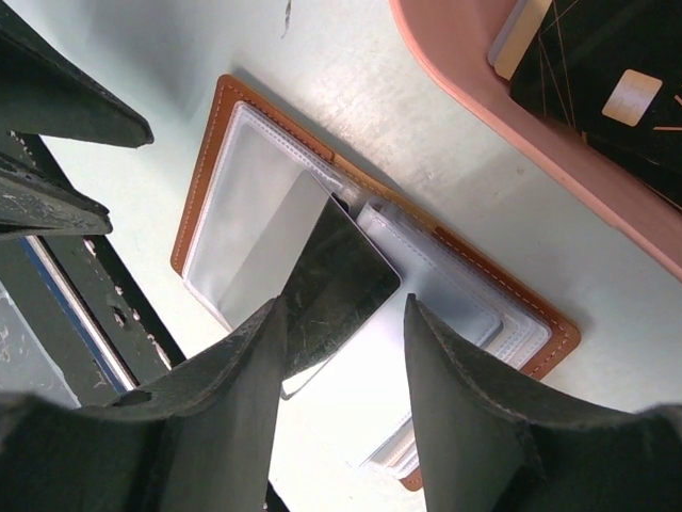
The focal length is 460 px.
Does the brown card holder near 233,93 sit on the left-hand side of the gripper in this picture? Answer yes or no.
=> yes
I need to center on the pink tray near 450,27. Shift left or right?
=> right
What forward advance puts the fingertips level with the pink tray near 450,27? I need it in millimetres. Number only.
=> 34
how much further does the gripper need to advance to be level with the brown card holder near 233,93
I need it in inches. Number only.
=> 3.1
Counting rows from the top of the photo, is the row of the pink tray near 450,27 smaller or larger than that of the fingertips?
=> smaller
